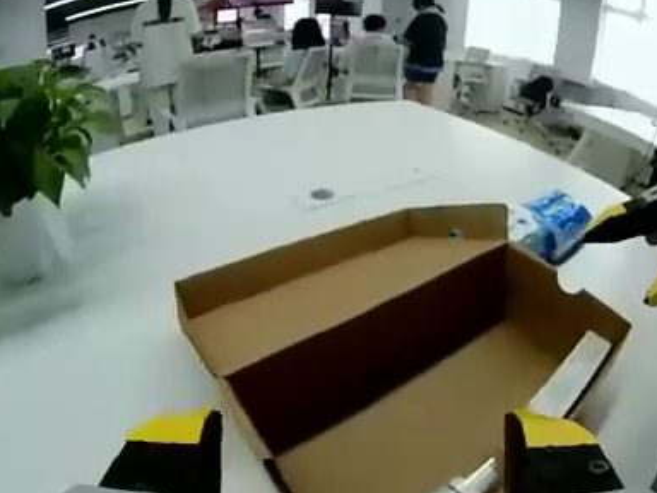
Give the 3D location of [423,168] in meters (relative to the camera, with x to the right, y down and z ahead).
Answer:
(0.189, -0.158, 0.703)

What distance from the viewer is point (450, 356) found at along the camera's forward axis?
0.318 m

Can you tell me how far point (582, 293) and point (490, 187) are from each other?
416 mm

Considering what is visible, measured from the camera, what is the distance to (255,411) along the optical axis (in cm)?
23.2

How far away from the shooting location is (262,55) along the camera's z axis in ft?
9.750

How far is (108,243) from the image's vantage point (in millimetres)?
484

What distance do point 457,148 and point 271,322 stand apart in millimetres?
723

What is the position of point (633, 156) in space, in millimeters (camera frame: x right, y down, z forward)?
(2189, -697, 1882)

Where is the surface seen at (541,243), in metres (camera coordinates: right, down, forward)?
(0.264, -0.006, 0.397)

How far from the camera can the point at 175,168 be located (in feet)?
2.360

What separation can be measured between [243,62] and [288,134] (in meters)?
1.316

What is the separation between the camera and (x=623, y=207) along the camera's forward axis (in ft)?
0.736

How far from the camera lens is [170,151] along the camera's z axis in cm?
82.0

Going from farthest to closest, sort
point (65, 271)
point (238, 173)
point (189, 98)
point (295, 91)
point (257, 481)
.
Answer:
1. point (295, 91)
2. point (189, 98)
3. point (238, 173)
4. point (65, 271)
5. point (257, 481)

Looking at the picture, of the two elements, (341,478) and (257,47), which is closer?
(341,478)

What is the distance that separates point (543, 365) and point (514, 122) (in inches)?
187.58

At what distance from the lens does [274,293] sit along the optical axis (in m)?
0.358

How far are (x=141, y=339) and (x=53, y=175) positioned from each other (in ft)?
0.682

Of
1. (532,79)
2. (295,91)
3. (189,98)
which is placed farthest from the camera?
(532,79)

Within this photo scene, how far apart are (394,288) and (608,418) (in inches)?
9.92

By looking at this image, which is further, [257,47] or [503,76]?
[503,76]

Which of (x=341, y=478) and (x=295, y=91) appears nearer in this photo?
(x=341, y=478)

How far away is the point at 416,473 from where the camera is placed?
225mm
